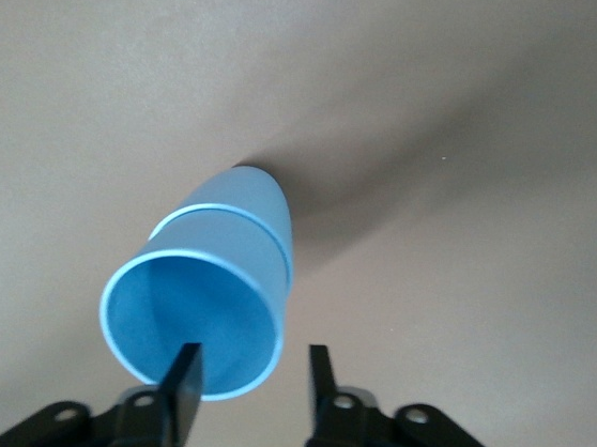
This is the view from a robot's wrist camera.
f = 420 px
camera-to-spot at pixel x=310, y=303 distance (inches) = 13.6
depth of the spot at pixel x=25, y=273 (inches) = 13.6
dist the spot at pixel x=24, y=288 to the spot at pixel x=25, y=273 (inches) = 0.6
sensor-to-spot at pixel x=470, y=113 distance (inches) = 11.0
the spot at pixel x=490, y=339 range from camera (inches) = 13.9
sensor-to-spot at pixel x=373, y=219 distance (inches) = 12.3
the spot at pixel x=24, y=288 distance from viewpoint (inches) = 13.8
